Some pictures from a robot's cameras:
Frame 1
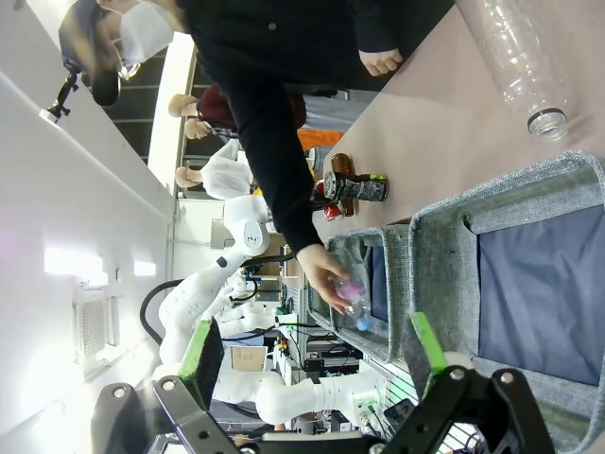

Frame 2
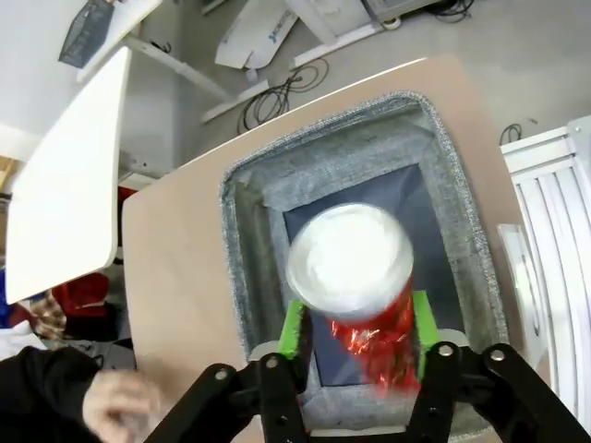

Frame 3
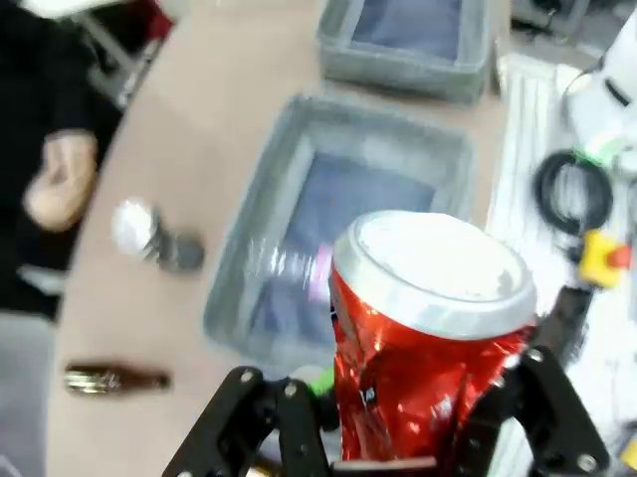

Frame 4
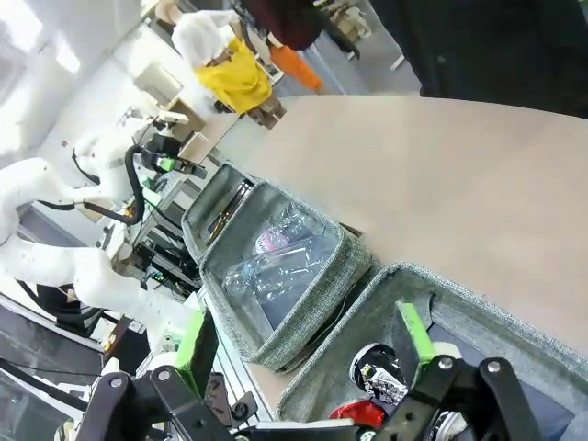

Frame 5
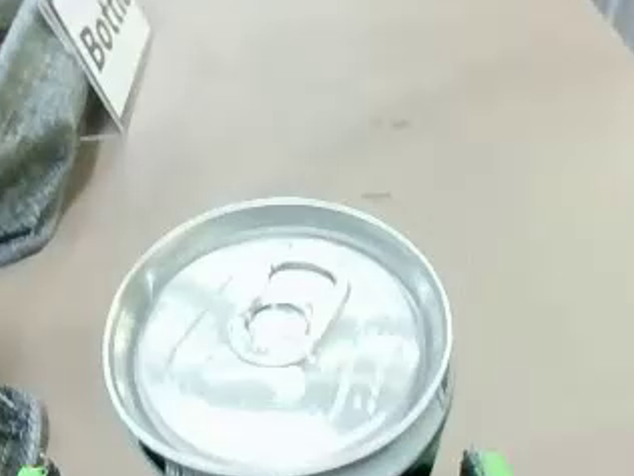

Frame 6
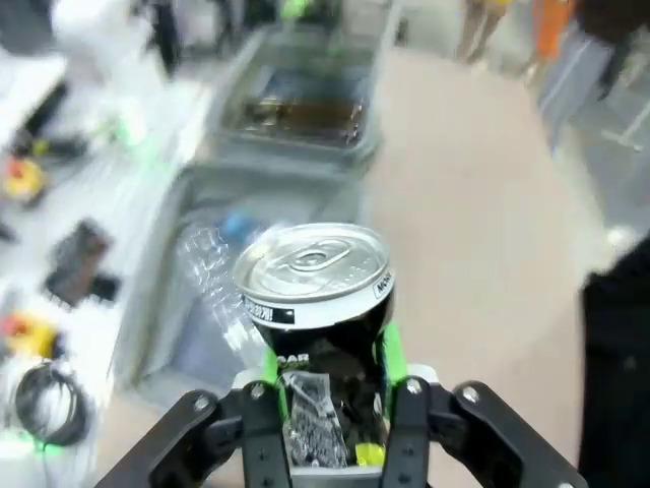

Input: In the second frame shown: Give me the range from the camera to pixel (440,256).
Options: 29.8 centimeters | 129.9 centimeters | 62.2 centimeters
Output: 29.8 centimeters
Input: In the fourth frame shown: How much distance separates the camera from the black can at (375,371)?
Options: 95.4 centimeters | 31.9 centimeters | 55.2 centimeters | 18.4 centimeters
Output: 31.9 centimeters
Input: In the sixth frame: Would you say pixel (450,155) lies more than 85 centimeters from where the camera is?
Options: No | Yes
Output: No
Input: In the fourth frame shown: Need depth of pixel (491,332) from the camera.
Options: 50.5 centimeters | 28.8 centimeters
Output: 28.8 centimeters
